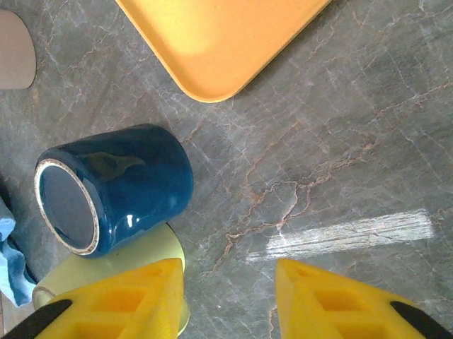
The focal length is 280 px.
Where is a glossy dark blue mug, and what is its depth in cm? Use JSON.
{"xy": [120, 187], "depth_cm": 17.8}
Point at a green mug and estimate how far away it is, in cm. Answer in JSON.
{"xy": [127, 258], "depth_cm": 22.4}
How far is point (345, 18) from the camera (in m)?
0.150
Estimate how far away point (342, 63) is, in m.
0.157
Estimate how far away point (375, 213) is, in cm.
17.1
